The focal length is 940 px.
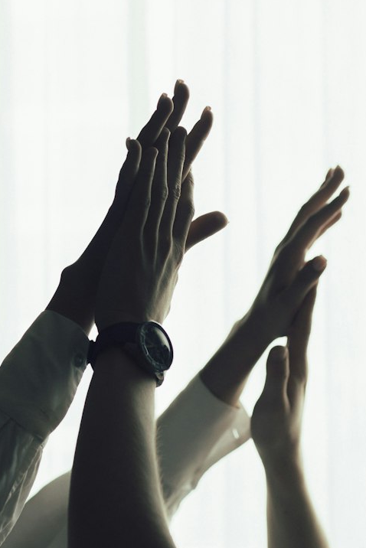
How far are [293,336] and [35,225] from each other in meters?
1.19

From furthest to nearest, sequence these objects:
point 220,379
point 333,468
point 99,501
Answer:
point 333,468
point 220,379
point 99,501

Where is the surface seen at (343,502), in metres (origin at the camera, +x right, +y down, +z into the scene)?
(0.37, 0.52, 2.17)

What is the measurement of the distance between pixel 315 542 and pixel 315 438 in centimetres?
99

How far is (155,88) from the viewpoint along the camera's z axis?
2304 millimetres

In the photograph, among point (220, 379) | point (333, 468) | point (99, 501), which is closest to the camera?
point (99, 501)

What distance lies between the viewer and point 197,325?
2209mm

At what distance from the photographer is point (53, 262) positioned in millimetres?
2266

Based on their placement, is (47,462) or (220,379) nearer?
(220,379)

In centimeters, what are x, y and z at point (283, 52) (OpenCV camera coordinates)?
(24, -53, 228)

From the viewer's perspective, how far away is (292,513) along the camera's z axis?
4.01ft

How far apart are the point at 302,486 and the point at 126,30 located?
143cm

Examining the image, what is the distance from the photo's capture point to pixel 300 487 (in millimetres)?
1220

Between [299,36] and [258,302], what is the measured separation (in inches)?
49.1

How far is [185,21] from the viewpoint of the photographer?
2.29 metres

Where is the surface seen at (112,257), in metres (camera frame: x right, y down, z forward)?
(-0.07, -0.02, 0.87)

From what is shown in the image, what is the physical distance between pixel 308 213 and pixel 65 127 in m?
1.23

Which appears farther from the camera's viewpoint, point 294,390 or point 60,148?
point 60,148

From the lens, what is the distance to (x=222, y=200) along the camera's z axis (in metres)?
2.24

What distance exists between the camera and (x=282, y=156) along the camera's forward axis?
2.26 metres

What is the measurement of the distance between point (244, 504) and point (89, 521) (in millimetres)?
1512

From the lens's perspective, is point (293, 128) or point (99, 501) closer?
point (99, 501)

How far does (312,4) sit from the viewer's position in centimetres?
229
